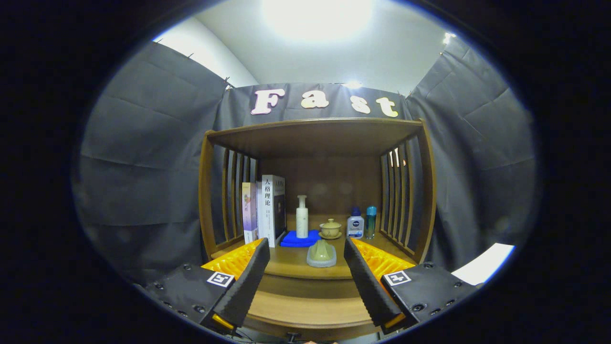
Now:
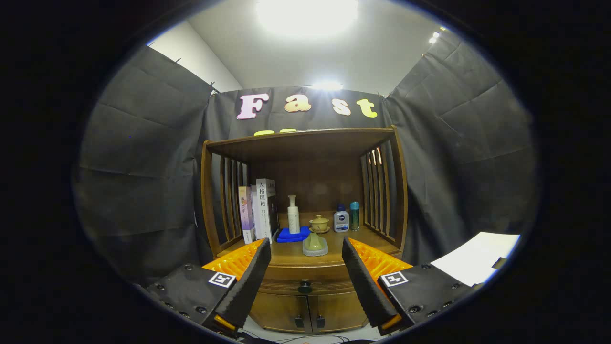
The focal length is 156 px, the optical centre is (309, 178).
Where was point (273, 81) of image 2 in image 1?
[289, 78]
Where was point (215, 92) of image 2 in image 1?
[230, 87]
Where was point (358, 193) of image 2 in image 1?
[376, 197]
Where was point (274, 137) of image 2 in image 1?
[283, 126]
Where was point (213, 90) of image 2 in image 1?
[227, 85]
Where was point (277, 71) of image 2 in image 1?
[295, 68]
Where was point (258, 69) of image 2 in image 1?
[275, 66]
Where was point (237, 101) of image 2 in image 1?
[252, 96]
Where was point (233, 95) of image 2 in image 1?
[248, 90]
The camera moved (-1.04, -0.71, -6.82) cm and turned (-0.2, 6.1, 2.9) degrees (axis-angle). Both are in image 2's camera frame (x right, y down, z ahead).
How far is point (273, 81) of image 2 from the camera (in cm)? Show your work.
Same point in image 1: (289, 78)
Lens distortion: too large to triangulate
Depth ~ 218.8 cm
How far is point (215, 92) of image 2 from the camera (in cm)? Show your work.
Same point in image 1: (230, 87)
Lens distortion: too large to triangulate
Depth ~ 114.2 cm
